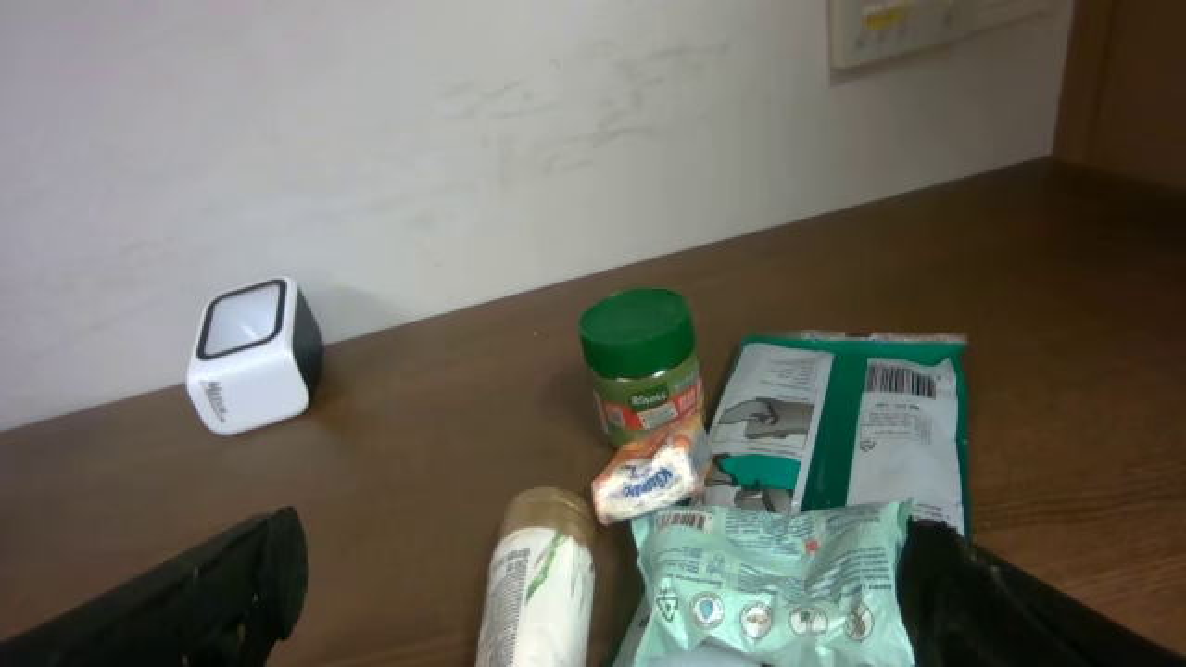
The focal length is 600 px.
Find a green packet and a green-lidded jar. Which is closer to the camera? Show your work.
Green packet: at (771, 584), depth: about 23.0 cm
Green-lidded jar: at (636, 327), depth: about 34.0 cm
Comparison: 23.0 < 34.0
Closer to the camera: green packet
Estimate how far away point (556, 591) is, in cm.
24.6
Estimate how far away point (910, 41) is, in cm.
55.5
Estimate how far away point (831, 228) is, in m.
0.600
